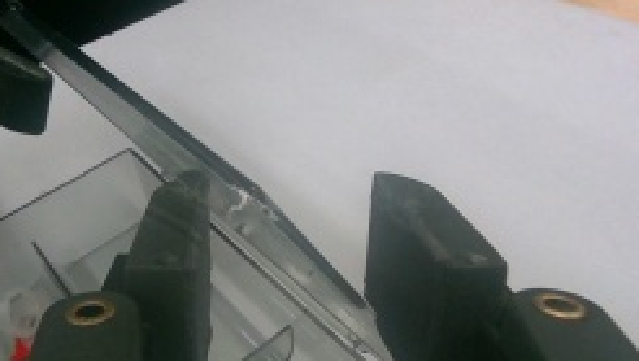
Is the distance from the camera to the spot at pixel (x=390, y=79) smaller than the distance from the camera to the spot at pixel (x=453, y=167)? Write 1 for yes and 0 for no. 0
Estimate how far the spot at pixel (x=357, y=55) lies from the spot at pixel (x=133, y=58) in the physical scene. Approx. 6.5in.
Where along the depth axis is the spot at pixel (x=133, y=58), counting from the camera? Approx. 16.4in.
